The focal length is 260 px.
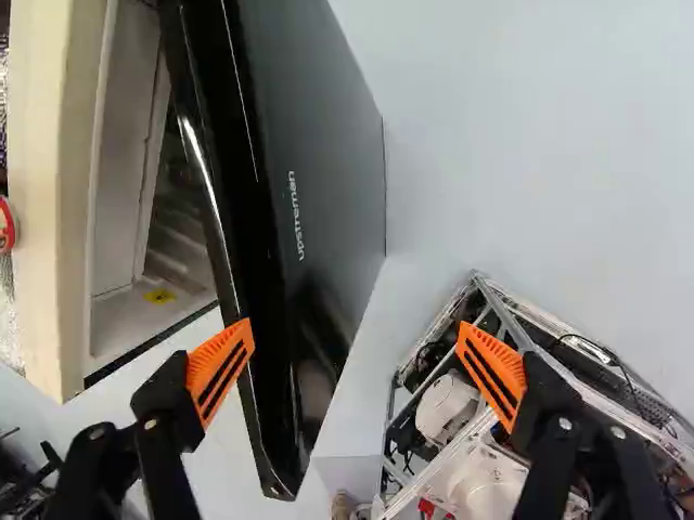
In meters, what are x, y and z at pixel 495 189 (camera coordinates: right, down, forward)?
(0.429, -0.256, 0.809)

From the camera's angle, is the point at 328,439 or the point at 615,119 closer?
the point at 615,119

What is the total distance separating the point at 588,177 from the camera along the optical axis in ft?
2.458

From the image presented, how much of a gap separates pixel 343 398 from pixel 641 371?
3.525 ft

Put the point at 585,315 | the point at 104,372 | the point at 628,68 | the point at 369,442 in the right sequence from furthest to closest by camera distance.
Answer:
the point at 369,442
the point at 585,315
the point at 628,68
the point at 104,372

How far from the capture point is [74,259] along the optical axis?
7.97 inches

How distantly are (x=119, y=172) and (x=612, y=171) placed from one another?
110.3cm

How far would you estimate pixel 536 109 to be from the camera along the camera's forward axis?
2.413 ft

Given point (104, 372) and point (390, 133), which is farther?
point (390, 133)

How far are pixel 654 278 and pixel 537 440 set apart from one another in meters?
1.069

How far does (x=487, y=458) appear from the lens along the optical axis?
45.1 cm

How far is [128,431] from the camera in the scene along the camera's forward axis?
104mm

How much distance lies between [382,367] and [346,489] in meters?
0.781

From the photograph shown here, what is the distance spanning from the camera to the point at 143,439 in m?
0.096

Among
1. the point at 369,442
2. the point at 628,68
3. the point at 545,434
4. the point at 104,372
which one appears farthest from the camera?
the point at 369,442

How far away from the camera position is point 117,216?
0.286 metres

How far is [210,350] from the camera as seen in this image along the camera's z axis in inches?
5.68

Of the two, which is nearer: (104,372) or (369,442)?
(104,372)

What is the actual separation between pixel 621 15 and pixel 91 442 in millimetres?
1210

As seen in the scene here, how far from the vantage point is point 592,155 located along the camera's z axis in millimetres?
734

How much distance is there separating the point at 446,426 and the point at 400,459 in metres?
0.186

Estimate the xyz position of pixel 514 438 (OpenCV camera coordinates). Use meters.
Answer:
(0.071, 0.076, 0.117)

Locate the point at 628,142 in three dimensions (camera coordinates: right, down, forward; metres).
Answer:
(0.761, -0.362, 0.707)
